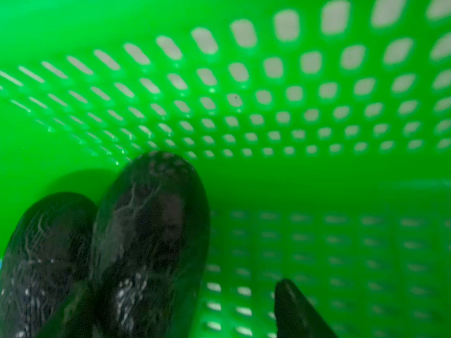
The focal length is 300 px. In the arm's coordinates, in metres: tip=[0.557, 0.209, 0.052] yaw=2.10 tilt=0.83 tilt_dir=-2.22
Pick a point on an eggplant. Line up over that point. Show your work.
Eggplant: at (153, 221)
Spot straight below the gripper: (186, 295)
Error right in the picture ~ -0.003 m
Error up in the picture ~ 0.021 m
Picture right, in the arm's axes = (cos(yaw), sin(yaw)) = (cos(2.10), sin(2.10)) = (-0.505, 0.863)
Picture up, in the arm's axes = (-sin(yaw), cos(yaw)) = (-0.863, -0.505)
Move = error right * picture right + error up * picture up = -0.003 * (-0.505, 0.863) + 0.021 * (-0.863, -0.505) = (-0.017, -0.013) m
Goal = tip + move = (0.557, 0.209) + (-0.017, -0.013) = (0.540, 0.196) m
Length of the move = sqrt((-0.017)**2 + (-0.013)**2) = 0.021 m
Lined up before moving (within 0.02 m)? 0.021 >= 0.02, so no
